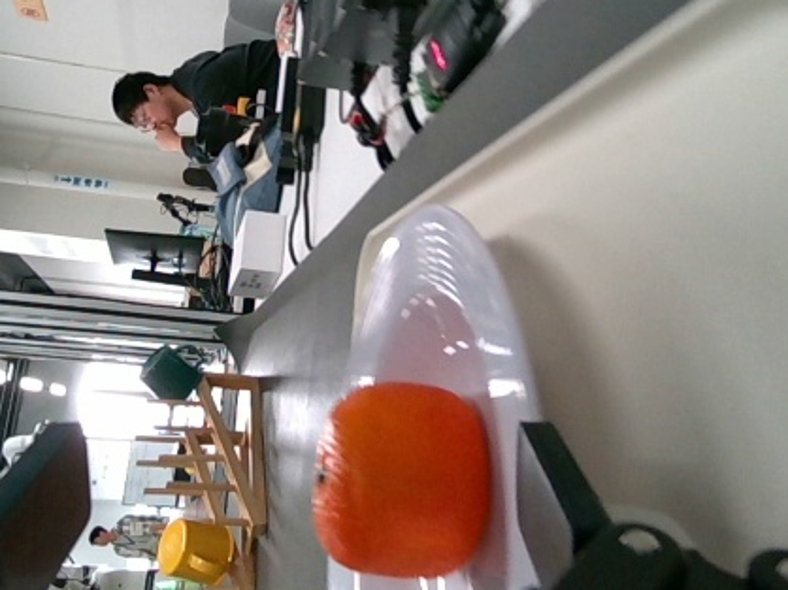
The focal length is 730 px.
Would you mind estimating how wide the orange near [400, 496] is?
A. 6.2cm
B. 2.7cm
C. 4.1cm
Answer: A
From the camera, how far is the orange near [400, 496]?
A. 37.8cm
B. 24.8cm
Answer: B
depth of the plate near [438, 327]
A. 16.2cm
B. 7.7cm
C. 33.8cm
Answer: C
